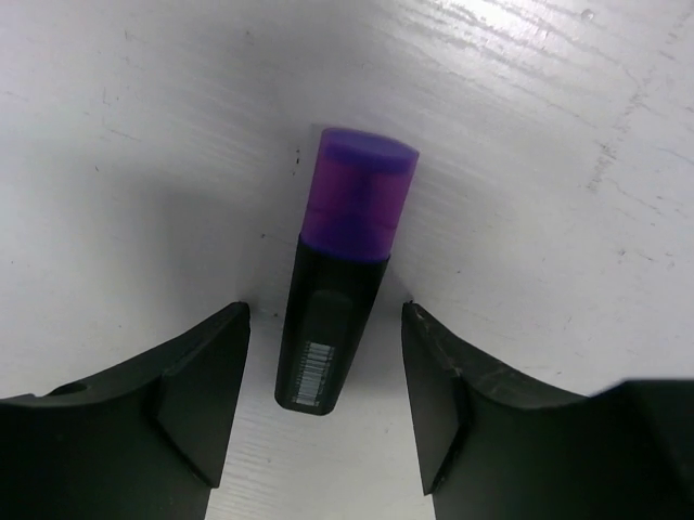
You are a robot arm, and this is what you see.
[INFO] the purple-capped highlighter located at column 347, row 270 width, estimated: 0.026 m
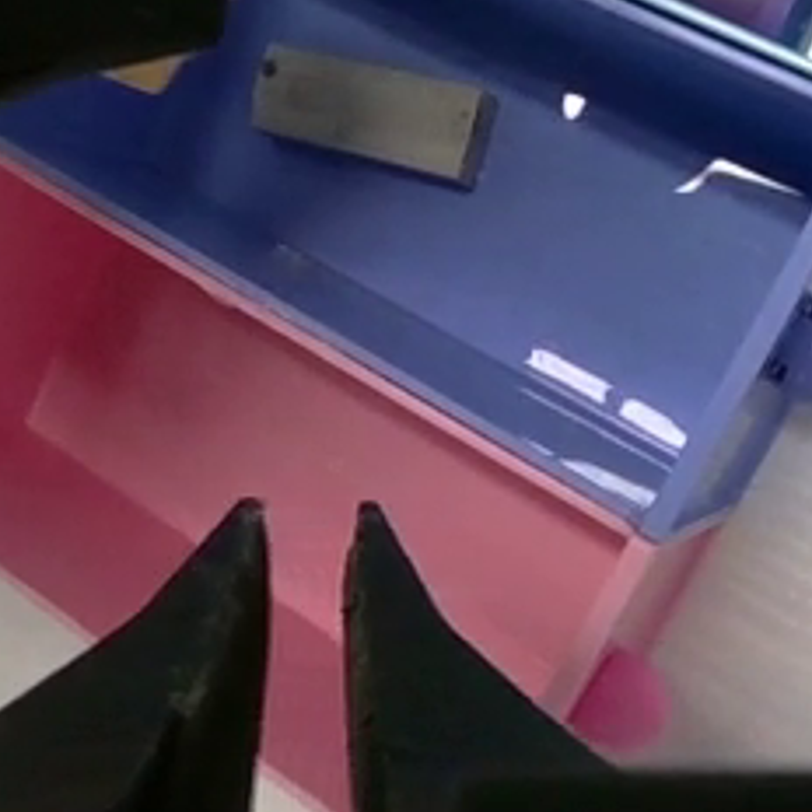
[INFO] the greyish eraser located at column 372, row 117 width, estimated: 0.021 m
